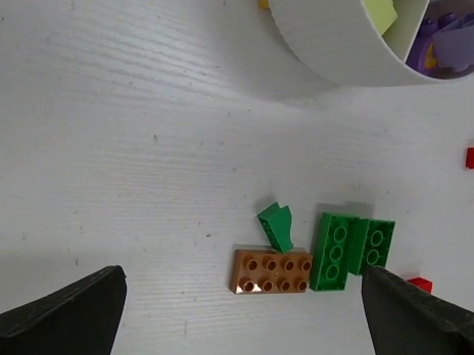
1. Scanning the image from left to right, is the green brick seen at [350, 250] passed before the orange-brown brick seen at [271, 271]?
no
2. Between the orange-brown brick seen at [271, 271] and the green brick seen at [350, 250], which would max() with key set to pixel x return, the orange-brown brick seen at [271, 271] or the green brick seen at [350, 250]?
the green brick
